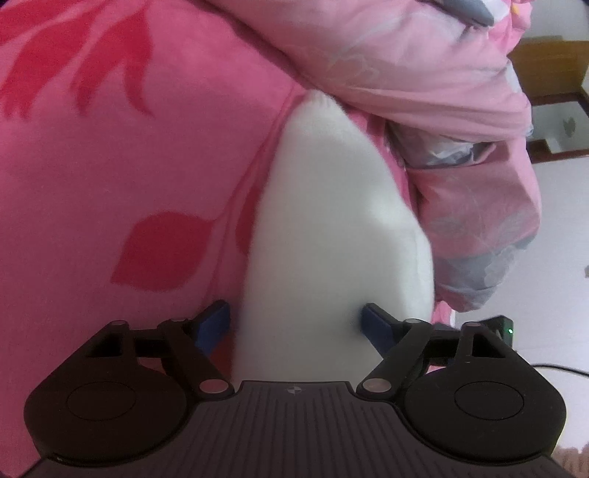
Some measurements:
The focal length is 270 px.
Can you tell how far the spot at pixel [246, 359] is from the camera?
a: 3 centimetres
b: 1 centimetre
c: 6 centimetres
d: 13 centimetres
Answer:
d
what is distance of the spot at pixel [512, 224] to the camera
a: 22 centimetres
b: 14 centimetres
c: 34 centimetres
d: 53 centimetres
Answer:
c
please estimate depth for the spot at pixel [184, 192]
a: 8 centimetres
b: 13 centimetres
c: 21 centimetres
Answer:
b
